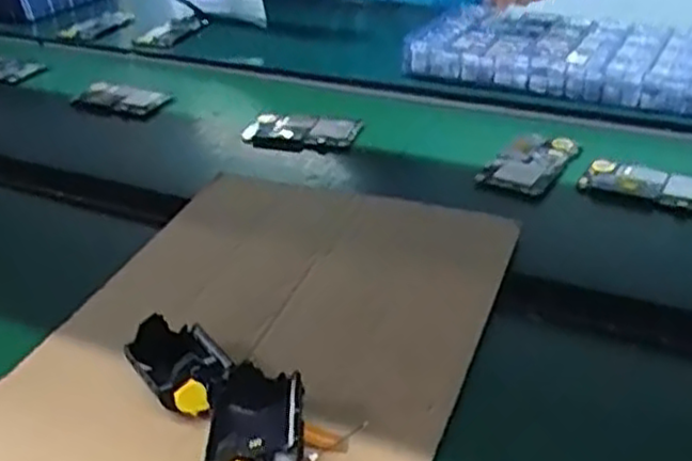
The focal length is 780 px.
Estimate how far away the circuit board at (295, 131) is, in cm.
83.3
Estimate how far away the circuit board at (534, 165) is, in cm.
75.9
